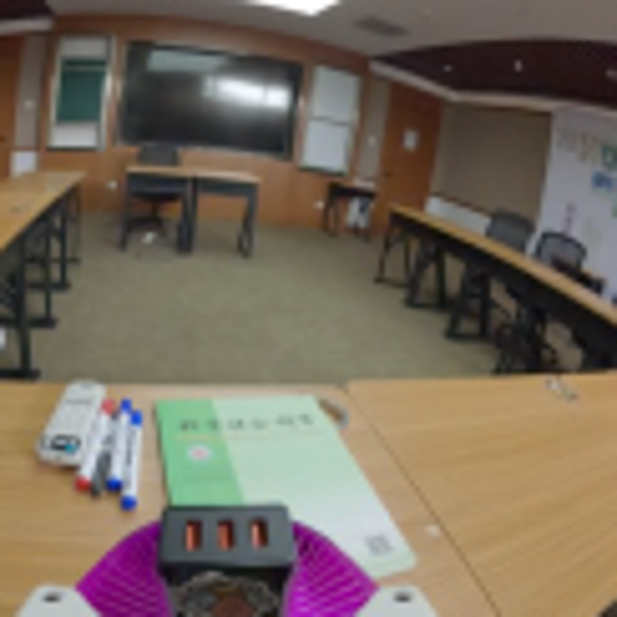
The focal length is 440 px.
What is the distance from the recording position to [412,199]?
6648 mm

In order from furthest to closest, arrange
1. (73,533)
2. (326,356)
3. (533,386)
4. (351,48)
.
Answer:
(351,48)
(326,356)
(533,386)
(73,533)

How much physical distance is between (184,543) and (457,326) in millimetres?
3389

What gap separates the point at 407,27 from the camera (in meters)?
3.848

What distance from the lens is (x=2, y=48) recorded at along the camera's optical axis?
3750 mm

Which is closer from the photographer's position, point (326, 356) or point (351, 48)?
point (326, 356)

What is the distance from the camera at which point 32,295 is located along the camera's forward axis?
2.449 m

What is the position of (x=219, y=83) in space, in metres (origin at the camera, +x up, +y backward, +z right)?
(2.810, -4.905, -0.970)

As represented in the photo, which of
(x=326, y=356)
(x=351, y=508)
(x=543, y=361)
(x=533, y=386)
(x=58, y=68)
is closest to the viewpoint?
(x=351, y=508)

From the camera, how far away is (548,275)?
2498mm

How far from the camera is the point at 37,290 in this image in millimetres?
2528

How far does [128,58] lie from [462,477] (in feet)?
18.156

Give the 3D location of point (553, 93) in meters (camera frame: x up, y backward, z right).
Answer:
(2.626, -4.226, 3.109)

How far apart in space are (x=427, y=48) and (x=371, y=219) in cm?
276.1

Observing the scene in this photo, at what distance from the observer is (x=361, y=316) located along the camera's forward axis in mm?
3221

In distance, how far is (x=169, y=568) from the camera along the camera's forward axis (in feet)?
0.310

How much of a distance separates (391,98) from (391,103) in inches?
3.07

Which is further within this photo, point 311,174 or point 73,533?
point 311,174

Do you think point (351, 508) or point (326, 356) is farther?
point (326, 356)

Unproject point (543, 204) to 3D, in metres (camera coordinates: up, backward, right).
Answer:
(1.289, -4.714, 2.908)

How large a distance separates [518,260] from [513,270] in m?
0.164

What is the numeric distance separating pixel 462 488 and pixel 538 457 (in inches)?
7.20

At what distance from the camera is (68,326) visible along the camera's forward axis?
7.063ft
